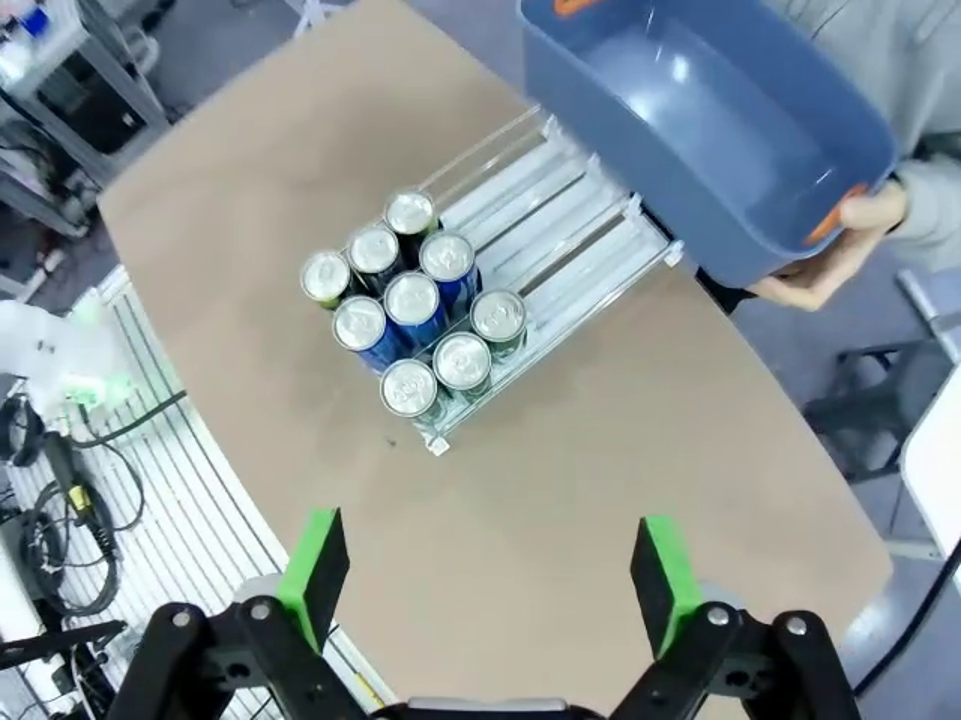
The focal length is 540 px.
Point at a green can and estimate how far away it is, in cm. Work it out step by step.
Position in the image: (461, 356)
Edges: (461, 332), (461, 396)
Apparent size = 396 − 332 = 64 px
Physical size ≈ 5.8 cm
Distance from the camera = focal length × physical size / apparent size = 540 × 5.8 / 64 = 48.9 cm
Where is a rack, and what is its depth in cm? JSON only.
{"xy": [562, 236], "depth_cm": 63.7}
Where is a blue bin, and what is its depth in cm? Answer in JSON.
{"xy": [706, 101], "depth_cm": 41.3}
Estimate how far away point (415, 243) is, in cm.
54.3
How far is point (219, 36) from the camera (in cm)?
177.3
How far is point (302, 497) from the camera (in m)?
0.609
